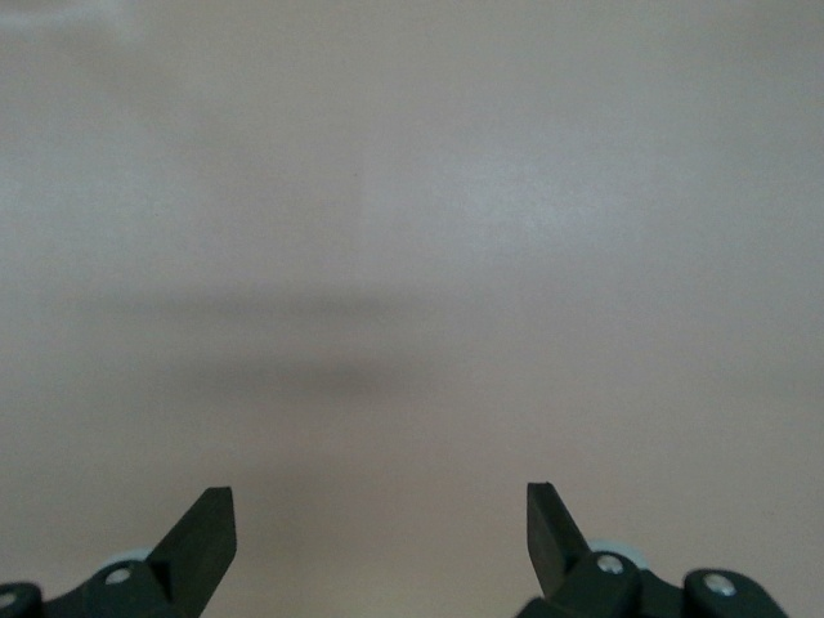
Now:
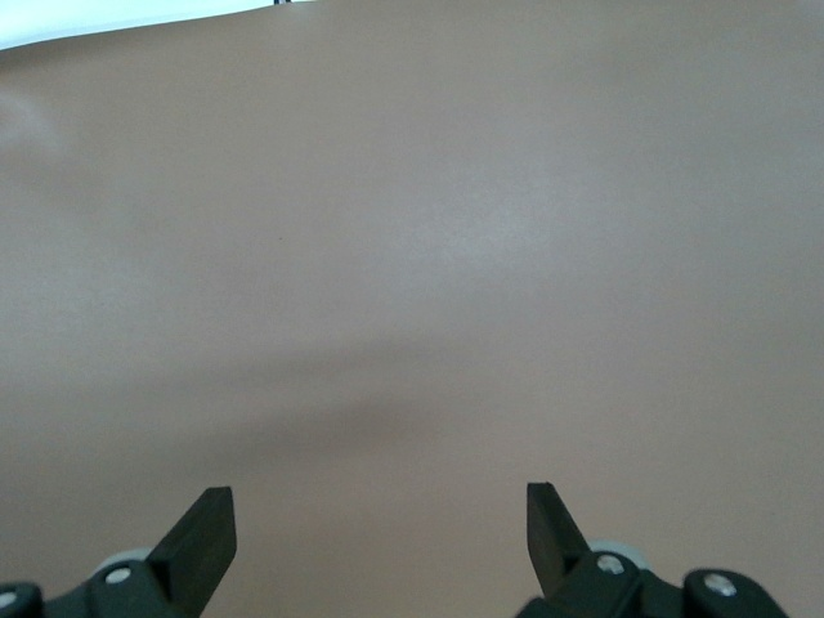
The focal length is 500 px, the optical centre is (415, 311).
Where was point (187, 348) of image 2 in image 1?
[239, 276]
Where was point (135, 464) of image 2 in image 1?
[169, 386]
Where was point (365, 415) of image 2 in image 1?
[414, 376]
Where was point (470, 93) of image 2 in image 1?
[591, 47]
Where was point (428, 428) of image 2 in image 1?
[477, 400]
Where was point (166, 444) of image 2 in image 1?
[204, 372]
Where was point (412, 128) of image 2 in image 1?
[520, 76]
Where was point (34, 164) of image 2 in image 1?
[103, 49]
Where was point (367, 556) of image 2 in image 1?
[392, 518]
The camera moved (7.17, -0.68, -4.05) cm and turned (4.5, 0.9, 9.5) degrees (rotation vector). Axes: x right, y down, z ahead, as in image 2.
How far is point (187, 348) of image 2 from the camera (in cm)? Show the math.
Same point in image 1: (239, 276)
Lens distortion: small
With the camera's turn undone = (239, 276) rotated by (-4.5, -0.9, -9.5) degrees = (230, 345)
Parallax in x = 230 - 187 = 43 px
Pixels from centre = 230 - 415 = -185 px
Depth = (focal length · move right - pixels from centre · move ahead) / parallax = (500 · 7.17 - (-185) · (-4.05)) / 43 = (3585 - 749.25) / 43 = 2835.75 / 43 = 65.9 cm
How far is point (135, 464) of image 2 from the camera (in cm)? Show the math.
Same point in image 1: (169, 386)
Lens distortion: small
With the camera's turn undone = (169, 386) rotated by (-4.5, -0.9, -9.5) degrees = (174, 469)
Parallax in x = 174 - 135 = 39 px
Pixels from centre = 174 - 415 = -241 px
Depth = (focal length · move right - pixels from centre · move ahead) / parallax = (500 · 7.17 - (-241) · (-4.05)) / 39 = (3585 - 976.05) / 39 = 2608.95 / 39 = 66.9 cm
